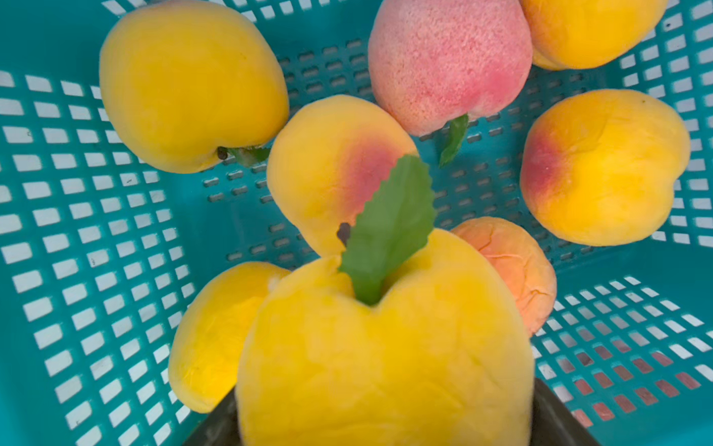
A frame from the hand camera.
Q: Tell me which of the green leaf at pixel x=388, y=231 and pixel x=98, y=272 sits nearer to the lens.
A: The green leaf at pixel x=388, y=231.
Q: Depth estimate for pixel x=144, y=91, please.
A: 5.5 in.
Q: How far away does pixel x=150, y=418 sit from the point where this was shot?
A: 6.9 in.
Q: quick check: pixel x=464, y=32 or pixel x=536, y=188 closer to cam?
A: Pixel x=464, y=32.
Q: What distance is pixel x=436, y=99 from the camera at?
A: 5.7 in.
